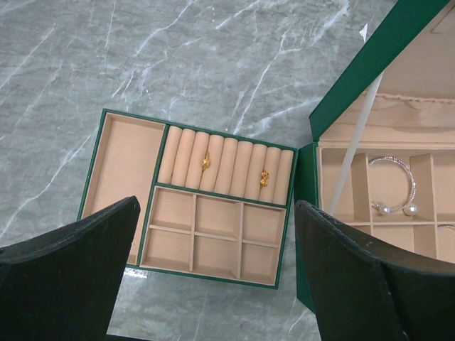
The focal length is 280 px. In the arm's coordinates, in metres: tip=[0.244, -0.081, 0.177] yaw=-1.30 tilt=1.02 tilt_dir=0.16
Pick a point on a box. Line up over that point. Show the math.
Box: pixel (212, 224)
Spot straight below the gripper: (197, 207)
Gap right in the image ≈ 0.018 m
Gap up in the image ≈ -0.018 m
Image right, in the arm's axes = (cos(yaw), sin(yaw)) = (cos(-1.30), sin(-1.30)) = (0.267, -0.964)
Image up, in the arm's axes = (-sin(yaw), cos(yaw)) = (0.964, 0.267)
Move = gap right × image right + gap up × image up = 0.018 × (0.267, -0.964) + (-0.018) × (0.964, 0.267) = (-0.013, -0.022) m
New position = tip + move = (0.244, -0.081) + (-0.013, -0.022) = (0.231, -0.103) m
Distance to move = √((-0.013)² + (-0.022)²) = 0.026 m
Lined up before moving (within 0.02 m)? 0.026 ≥ 0.02, so no
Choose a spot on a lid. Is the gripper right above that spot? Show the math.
Lid: pixel (419, 82)
Spot straight below the gripper: (197, 207)
Gap right in the image ≈ 0.171 m
Gap up in the image ≈ 0.102 m
Image right, in the arm's axes = (cos(yaw), sin(yaw)) = (cos(-1.30), sin(-1.30)) = (0.267, -0.964)
Image up, in the arm's axes = (-sin(yaw), cos(yaw)) = (0.964, 0.267)
Move = gap right × image right + gap up × image up = 0.171 × (0.267, -0.964) + 0.102 × (0.964, 0.267) = (0.144, -0.138) m
New position = tip + move = (0.244, -0.081) + (0.144, -0.138) = (0.388, -0.219) m
Distance to move = √(0.144² + (-0.138)²) = 0.199 m
Lined up (within 0.02 m)? 0.199 ≥ 0.02, so no
